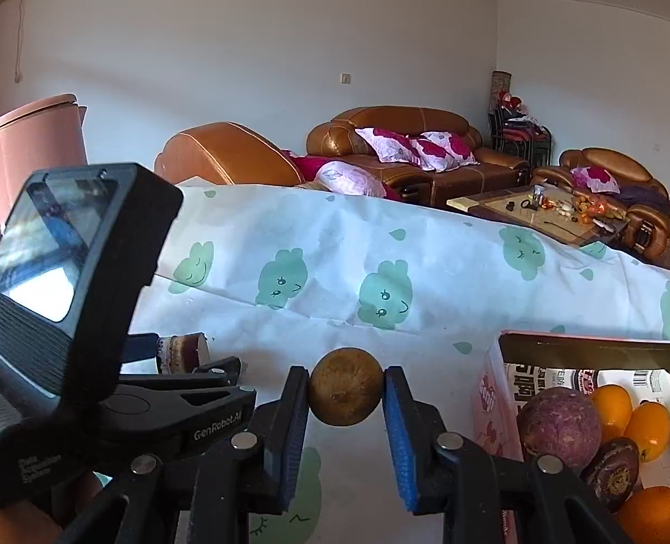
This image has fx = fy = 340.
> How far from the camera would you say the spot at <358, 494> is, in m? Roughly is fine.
about 0.14 meters
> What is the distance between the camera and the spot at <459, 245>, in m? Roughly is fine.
about 0.27 meters
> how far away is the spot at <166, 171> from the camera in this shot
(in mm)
about 1508 millimeters
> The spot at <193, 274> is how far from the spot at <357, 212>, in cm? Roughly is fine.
about 17 centimeters
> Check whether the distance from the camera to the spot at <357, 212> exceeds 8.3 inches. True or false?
true
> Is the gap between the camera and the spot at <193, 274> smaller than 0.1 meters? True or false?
false
